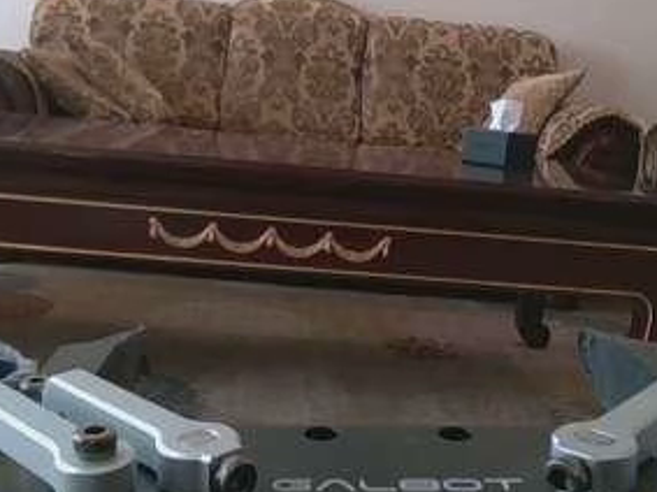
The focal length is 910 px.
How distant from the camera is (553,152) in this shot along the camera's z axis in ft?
9.58

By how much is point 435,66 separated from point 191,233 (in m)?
1.98

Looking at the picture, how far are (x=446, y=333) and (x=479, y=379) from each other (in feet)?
1.27

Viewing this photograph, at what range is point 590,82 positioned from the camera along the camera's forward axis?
3817 mm

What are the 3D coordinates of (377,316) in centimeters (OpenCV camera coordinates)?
(14.2, 20.1, 271.0)

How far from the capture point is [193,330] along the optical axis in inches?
93.22

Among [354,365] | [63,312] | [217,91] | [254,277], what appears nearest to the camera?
[354,365]

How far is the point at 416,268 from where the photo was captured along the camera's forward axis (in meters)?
1.75

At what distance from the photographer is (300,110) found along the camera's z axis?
3.43 metres

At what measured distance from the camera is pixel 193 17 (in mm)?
3416

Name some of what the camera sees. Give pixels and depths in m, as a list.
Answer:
- table [265,205]: 1.699 m

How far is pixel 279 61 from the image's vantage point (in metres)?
3.43

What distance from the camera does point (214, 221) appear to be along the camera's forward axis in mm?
1701

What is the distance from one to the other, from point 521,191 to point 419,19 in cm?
198.1

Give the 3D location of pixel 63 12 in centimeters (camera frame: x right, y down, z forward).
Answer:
(-100.2, -88.4, 335.4)

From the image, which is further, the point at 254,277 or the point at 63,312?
the point at 254,277

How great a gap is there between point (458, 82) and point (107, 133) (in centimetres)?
182.4

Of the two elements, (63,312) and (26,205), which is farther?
(63,312)
